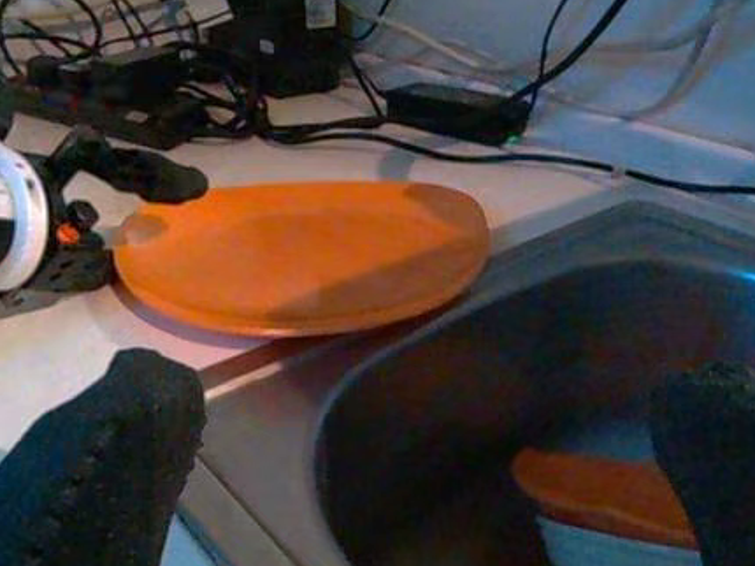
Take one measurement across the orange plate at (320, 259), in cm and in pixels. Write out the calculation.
Physical size ~ 22.0 cm
Edges: (116, 263), (487, 256)
Size in pixels = sqrt((487 - 116)**2 + (263 - 256)**2) = 371 px
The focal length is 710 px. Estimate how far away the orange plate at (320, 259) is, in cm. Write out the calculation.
Depth = focal length * physical size / size in pixels = 710 * 22.0 / 371 = 42.1 cm
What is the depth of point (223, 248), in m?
0.447
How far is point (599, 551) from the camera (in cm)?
37.8
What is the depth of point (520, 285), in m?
0.436
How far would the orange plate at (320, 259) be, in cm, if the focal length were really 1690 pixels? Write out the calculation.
Depth = focal length * physical size / size in pixels = 1690 * 22.0 / 371 = 100.2 cm
